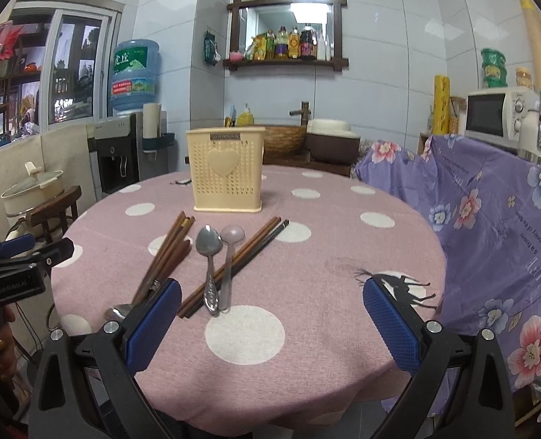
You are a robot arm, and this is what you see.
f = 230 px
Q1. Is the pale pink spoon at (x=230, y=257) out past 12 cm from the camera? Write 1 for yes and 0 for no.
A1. 1

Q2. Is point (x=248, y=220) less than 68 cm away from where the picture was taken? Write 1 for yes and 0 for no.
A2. 1

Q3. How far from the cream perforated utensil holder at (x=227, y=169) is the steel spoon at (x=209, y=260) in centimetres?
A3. 18.1

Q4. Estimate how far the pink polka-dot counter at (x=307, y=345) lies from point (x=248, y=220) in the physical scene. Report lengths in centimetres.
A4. 25.8

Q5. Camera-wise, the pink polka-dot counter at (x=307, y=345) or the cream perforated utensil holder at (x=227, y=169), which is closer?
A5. pink polka-dot counter

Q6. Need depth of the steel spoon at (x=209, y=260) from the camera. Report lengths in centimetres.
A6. 27.5

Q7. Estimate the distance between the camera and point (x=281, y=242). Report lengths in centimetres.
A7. 32.9

